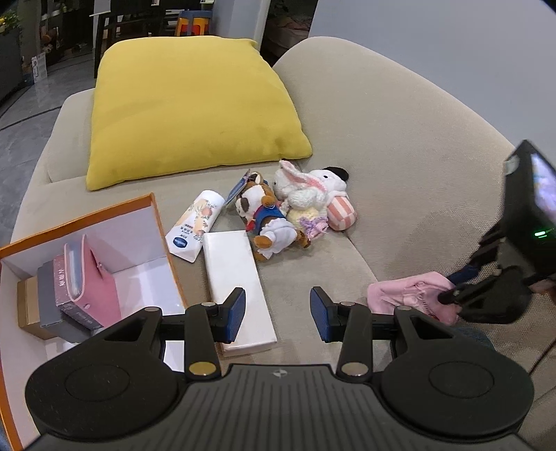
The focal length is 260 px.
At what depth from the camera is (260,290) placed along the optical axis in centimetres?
29.5

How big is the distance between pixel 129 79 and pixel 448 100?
0.57m

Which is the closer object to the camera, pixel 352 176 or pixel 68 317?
pixel 68 317

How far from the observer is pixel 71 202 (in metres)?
0.36

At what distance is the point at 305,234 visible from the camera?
0.35m

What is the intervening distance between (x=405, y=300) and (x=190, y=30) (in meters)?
2.43

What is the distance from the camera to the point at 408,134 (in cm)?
35.7

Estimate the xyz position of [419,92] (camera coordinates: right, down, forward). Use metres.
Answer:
(0.241, -0.241, 0.352)

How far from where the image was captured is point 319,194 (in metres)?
0.36

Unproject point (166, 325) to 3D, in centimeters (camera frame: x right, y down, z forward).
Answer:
(-4.2, 3.5, 8.6)

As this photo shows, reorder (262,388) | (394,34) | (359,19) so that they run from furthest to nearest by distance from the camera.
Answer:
1. (359,19)
2. (394,34)
3. (262,388)

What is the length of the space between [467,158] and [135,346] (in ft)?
1.34

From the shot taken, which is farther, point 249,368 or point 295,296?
point 295,296

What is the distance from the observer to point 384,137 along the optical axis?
38.9 centimetres

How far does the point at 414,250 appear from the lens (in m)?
0.35

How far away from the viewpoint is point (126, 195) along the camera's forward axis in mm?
389

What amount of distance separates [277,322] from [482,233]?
29.4 cm

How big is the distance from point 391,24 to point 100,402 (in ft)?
2.88

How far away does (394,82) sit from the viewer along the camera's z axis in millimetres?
386

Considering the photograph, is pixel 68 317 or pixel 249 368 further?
pixel 68 317

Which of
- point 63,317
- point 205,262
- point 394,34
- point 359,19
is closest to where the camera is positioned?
point 63,317

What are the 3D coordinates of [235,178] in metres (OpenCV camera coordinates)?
(-0.082, -0.098, 0.462)

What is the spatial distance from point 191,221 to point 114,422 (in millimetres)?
333
